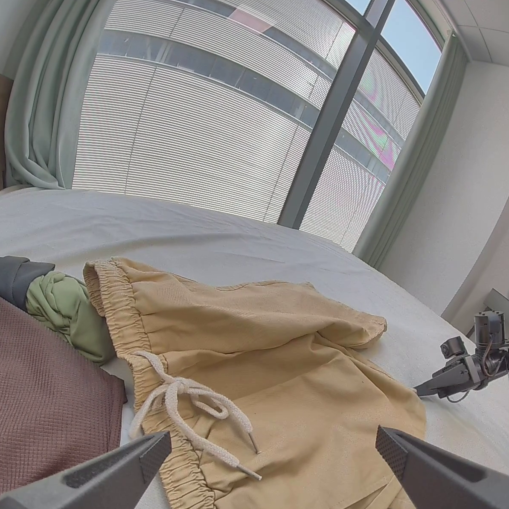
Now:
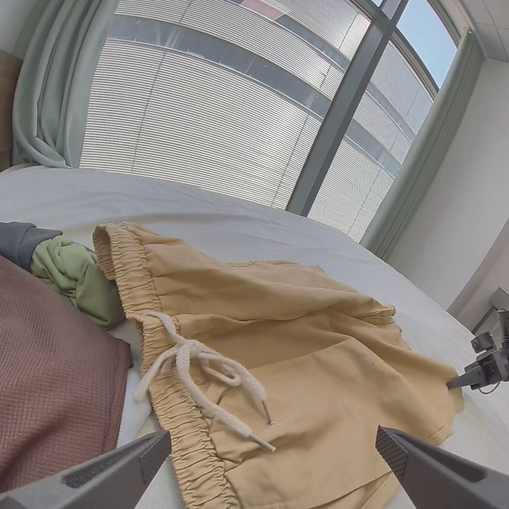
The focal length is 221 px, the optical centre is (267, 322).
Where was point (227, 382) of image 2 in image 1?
[215, 415]
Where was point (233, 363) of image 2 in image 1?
[220, 397]
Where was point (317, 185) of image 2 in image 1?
[307, 198]
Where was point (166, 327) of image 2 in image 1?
[154, 367]
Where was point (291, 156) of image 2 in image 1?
[280, 170]
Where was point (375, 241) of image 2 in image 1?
[369, 247]
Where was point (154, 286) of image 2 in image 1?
[142, 324]
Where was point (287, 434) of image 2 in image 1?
[273, 463]
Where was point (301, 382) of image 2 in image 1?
[289, 408]
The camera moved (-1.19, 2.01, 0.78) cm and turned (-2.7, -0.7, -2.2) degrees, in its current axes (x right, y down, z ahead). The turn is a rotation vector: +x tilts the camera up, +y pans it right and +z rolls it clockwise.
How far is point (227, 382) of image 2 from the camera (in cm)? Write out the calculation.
In image 1: (215, 415)
Lens distortion: too large to triangulate
Estimated depth ≈ 16.6 cm
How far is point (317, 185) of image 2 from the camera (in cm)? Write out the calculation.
In image 1: (307, 198)
Lens distortion: too large to triangulate
Estimated depth ≈ 128.7 cm
